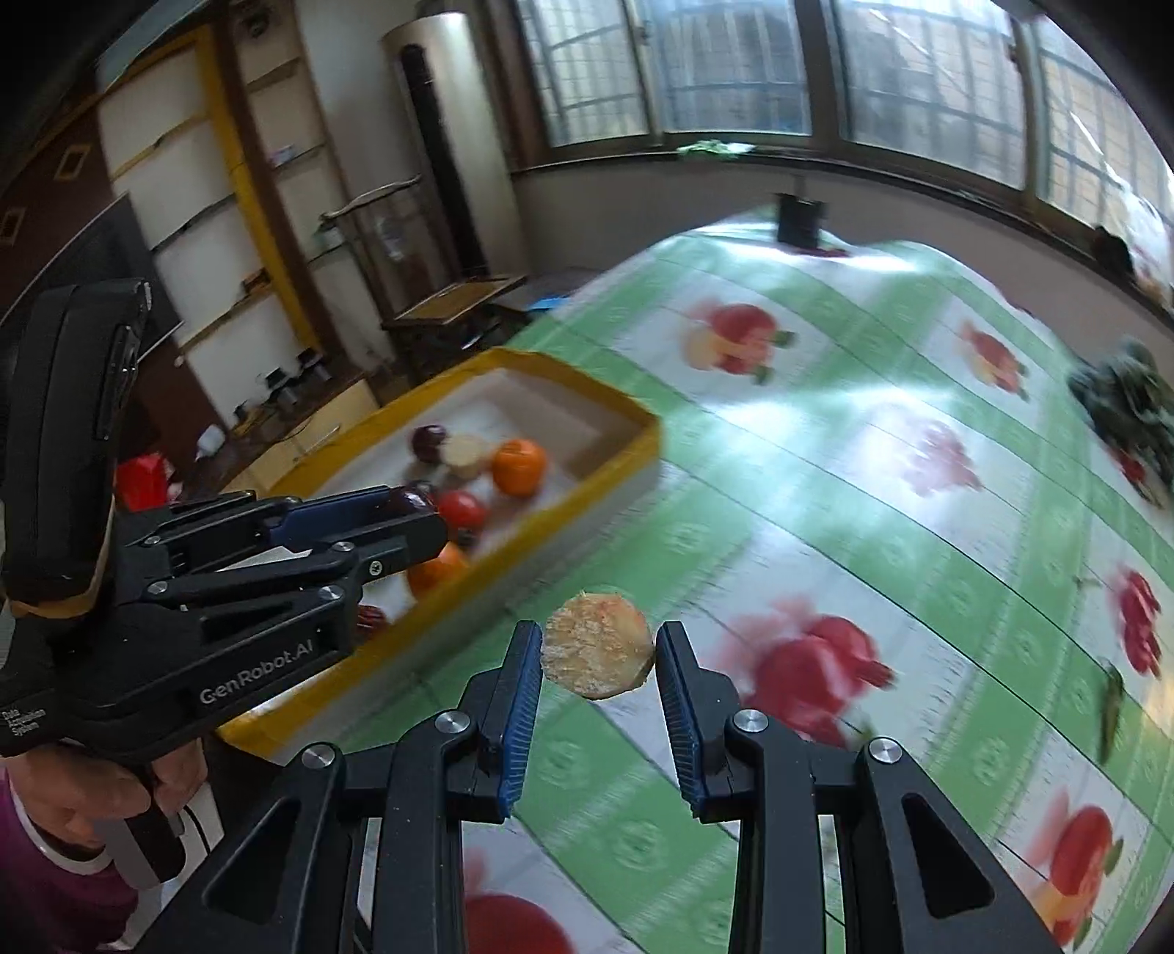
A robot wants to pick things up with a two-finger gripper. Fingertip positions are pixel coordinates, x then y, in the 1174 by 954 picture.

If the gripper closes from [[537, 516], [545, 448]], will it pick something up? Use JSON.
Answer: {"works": true}

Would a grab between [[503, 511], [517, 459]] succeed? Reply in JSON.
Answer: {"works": true}

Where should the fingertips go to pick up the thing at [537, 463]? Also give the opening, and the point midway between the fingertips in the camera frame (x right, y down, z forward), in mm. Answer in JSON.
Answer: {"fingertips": [[486, 485], [561, 481]], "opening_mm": 50, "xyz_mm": [-42, -24, 283]}

